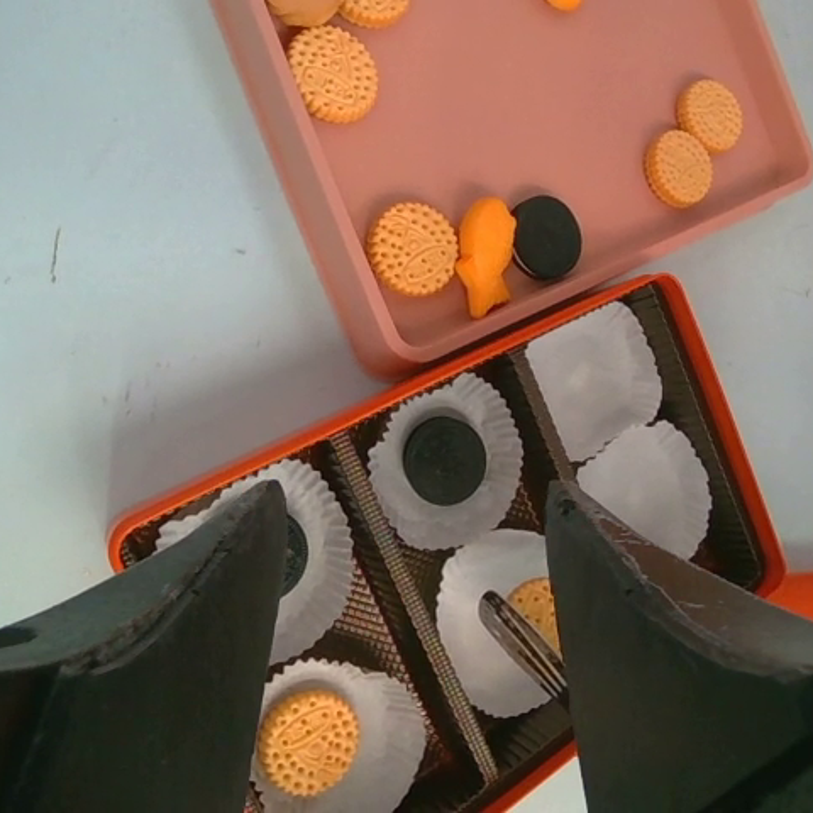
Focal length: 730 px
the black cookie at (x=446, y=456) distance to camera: 38.6 cm.
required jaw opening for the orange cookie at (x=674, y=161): 4.8 cm.
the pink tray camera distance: 42.0 cm.
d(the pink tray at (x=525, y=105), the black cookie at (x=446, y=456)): 20.9 cm.
